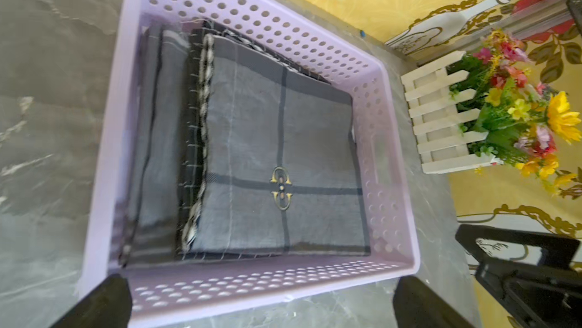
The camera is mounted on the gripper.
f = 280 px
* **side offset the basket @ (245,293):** Left: 0.9 cm
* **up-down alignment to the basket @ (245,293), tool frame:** Down: 9.7 cm
